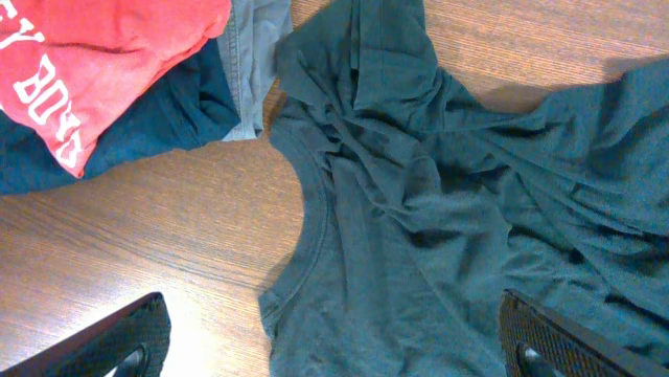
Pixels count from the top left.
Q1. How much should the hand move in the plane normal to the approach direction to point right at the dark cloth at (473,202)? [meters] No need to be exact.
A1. It's 0.13 m right and 0.08 m down.

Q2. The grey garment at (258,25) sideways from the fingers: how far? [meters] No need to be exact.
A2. 0.07 m left, roughly.

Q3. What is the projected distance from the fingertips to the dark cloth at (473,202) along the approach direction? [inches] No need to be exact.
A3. 8 in along the approach axis.

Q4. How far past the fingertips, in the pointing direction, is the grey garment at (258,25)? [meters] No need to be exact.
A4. Approximately 0.29 m.

